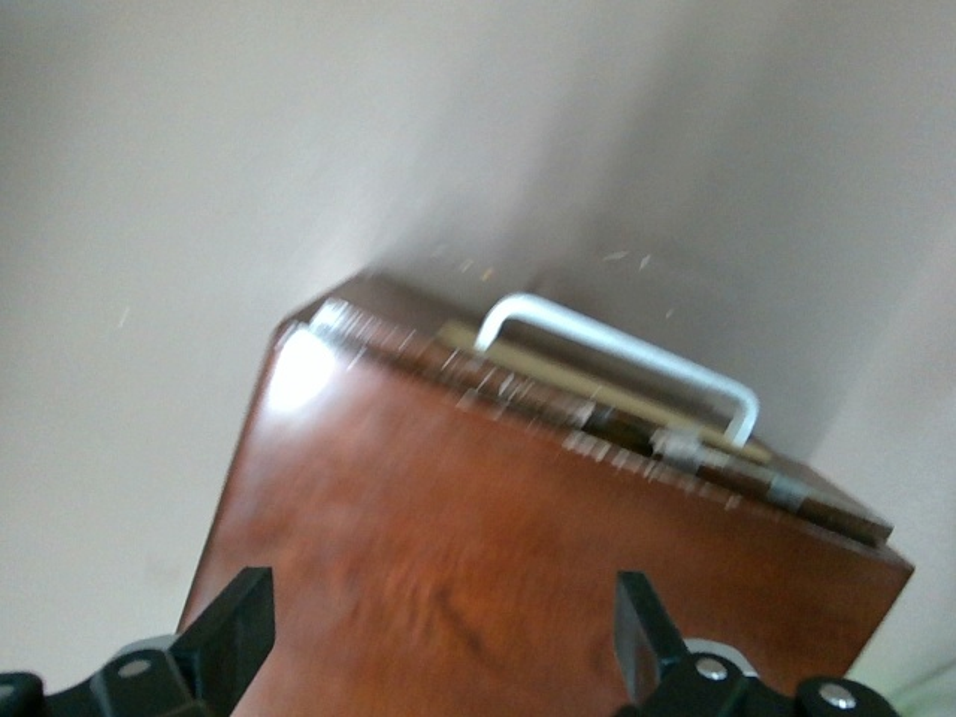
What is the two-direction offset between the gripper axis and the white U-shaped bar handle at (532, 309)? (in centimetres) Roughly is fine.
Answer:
right: 5 centimetres, then up: 8 centimetres
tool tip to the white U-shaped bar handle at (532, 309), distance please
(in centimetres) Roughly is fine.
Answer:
32 centimetres
